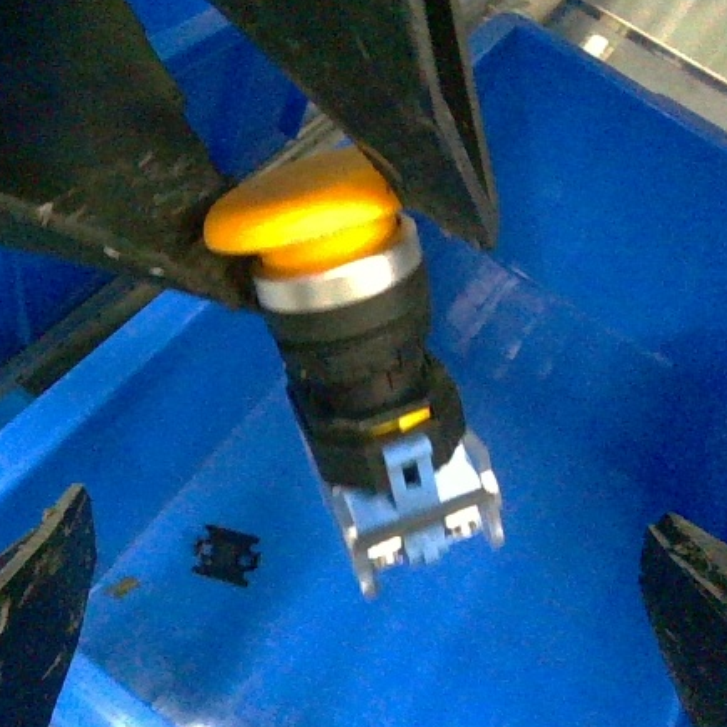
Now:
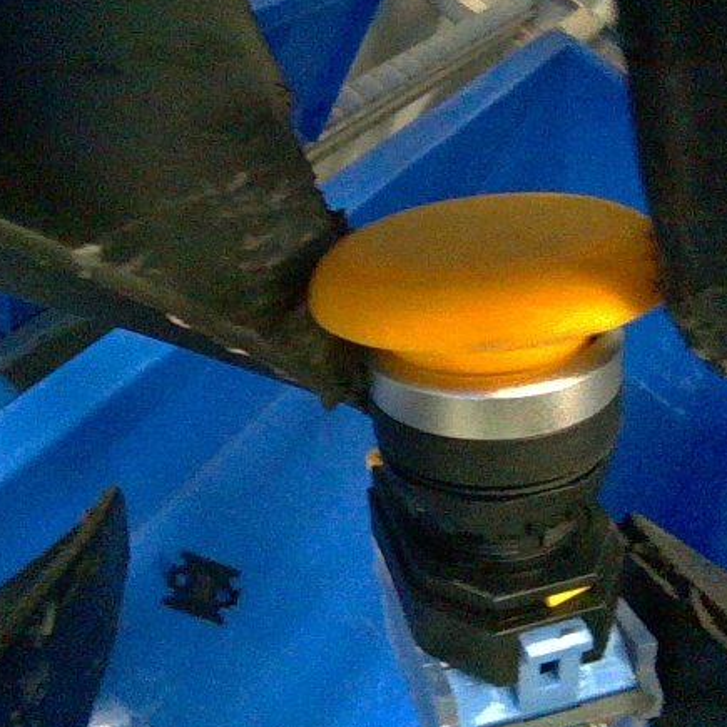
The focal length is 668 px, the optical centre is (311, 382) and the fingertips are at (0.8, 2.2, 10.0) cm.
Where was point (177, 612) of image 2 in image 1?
[207, 579]
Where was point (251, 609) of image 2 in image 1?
[271, 569]
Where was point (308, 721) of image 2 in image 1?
[332, 659]
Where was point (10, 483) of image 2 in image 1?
[51, 461]
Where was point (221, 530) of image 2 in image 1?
[238, 503]
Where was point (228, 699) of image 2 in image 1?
[255, 648]
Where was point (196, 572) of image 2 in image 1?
[219, 542]
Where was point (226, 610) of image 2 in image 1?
[249, 573]
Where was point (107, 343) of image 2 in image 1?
[116, 339]
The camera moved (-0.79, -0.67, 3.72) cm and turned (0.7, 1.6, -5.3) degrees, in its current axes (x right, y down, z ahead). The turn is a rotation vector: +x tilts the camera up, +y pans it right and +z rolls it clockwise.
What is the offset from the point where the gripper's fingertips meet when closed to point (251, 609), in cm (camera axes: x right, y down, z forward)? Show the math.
Same point in image 1: (271, 569)
Lens distortion: small
Corrected for the turn = (271, 569) rotated by (-0.7, -1.6, 5.3) degrees = (234, 573)
Disparity in y = 573 - 609 = -36 px
Pixels from centre = 573 - 382 = 191 px
Depth = (focal length × move down - pixels from centre × move ahead) / disparity = (668 × (-0.67) - 191 × 3.72) / (-36) = (-447.56 - 710.52) / (-36) = -1158.08 / (-36) = 32.2 cm
Right of the camera = (x - centre x) × depth / focal length = (251 - 311) × 32.2 / 668 = -2.9 cm
Down from the camera = (y - centre y) × depth / focal length = (609 - 382) × 32.2 / 668 = 10.9 cm
From the fingertips = (right, down, depth) - fingertips = (-2.9, 10.9, 32.2) - (0.8, 2.2, 10.0) = (-3.7, 8.7, 22.2) cm
Between the fingers? no
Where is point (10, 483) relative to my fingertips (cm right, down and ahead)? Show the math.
Same point in image 1: (51, 461)
Lens distortion: small
Corrected for the turn = (51, 461) rotated by (-0.7, -1.6, 5.3) degrees = (22, 445)
Disparity in y = 445 - 483 = -38 px
Pixels from centre = 445 - 382 = 63 px
Depth = (focal length × move down - pixels from centre × move ahead) / disparity = (668 × (-0.67) - 63 × 3.72) / (-38) = (-447.56 - 234.36) / (-38) = -681.92 / (-38) = 17.9 cm
Right of the camera = (x - centre x) × depth / focal length = (10 - 311) × 17.9 / 668 = -8.1 cm
Down from the camera = (y - centre y) × depth / focal length = (483 - 382) × 17.9 / 668 = 2.7 cm
From the fingertips = (right, down, depth) - fingertips = (-8.1, 2.7, 17.9) - (0.8, 2.2, 10.0) = (-8.9, 0.5, 7.9) cm
Between the fingers? no
